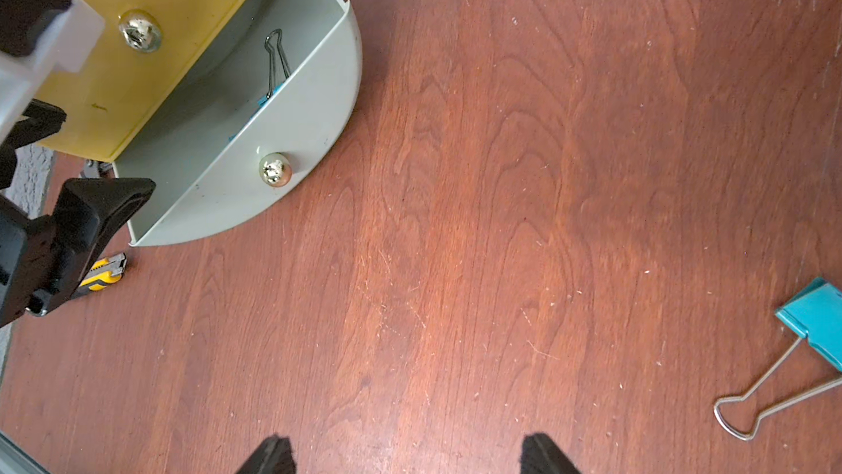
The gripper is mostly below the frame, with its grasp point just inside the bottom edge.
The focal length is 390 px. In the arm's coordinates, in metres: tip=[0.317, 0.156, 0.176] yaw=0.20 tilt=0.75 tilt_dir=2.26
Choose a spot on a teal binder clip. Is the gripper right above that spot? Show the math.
Teal binder clip: pixel (819, 326)
Going straight down, the gripper lands at: (518, 373)
Offset right in the picture ≈ 0.144 m
Offset up in the picture ≈ 0.030 m
Picture right, in the arm's axes = (cos(yaw), sin(yaw)) = (cos(0.20), sin(0.20)) = (0.980, 0.199)
Picture up, in the arm's axes = (-sin(yaw), cos(yaw)) = (-0.199, 0.980)
Move = offset right × picture right + offset up × picture up = 0.144 × (0.980, 0.199) + 0.030 × (-0.199, 0.980) = (0.135, 0.058) m
Target = tip + move = (0.317, 0.156) + (0.135, 0.058) = (0.452, 0.214) m
Distance to move = √(0.135² + 0.058²) = 0.147 m
Lined up (within 0.02 m)? 0.147 ≥ 0.02, so no
